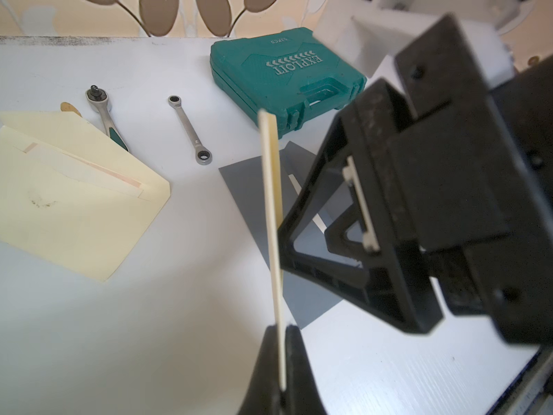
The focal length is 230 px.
<question>the loose cream envelope at (59, 215) or the case at (275, 82) nearer to camera
Tell me briefly.</question>
<answer>It looks like the loose cream envelope is nearer.</answer>
<question>How much distance lies between the spanner at (189, 129) and the loose cream envelope at (59, 215), point to point in mm? Tell me briefly.</question>
<answer>Approximately 182 mm.</answer>
<question>am i right that the white bench at (95, 341) is further from camera than the spanner at (189, 129)
Reply YES or NO.</question>
<answer>NO</answer>
<question>Kindly provide the distance between the case at (275, 82) and the white bench at (95, 341). [mm] Tell me briefly.</question>
<answer>Roughly 372 mm in a straight line.</answer>
<question>Tell me the distance between the camera and the spot at (548, 20). [mm] Tell me briefly.</question>
<answer>About 443 mm.</answer>
<question>How far is the spot at (262, 289) from me, looking through this camera in mm? Tell me briefly.</question>
<answer>Somewhere near 256 mm.</answer>
<question>How much extra distance from the camera does the spot at (203, 80) have compared with the spot at (115, 278) in mm? Tell me briefly.</question>
<answer>That's about 187 mm.</answer>
<question>How much distance separates the camera from the spot at (150, 47) in mm? Tell me briefly.</question>
<answer>About 444 mm from the camera.</answer>
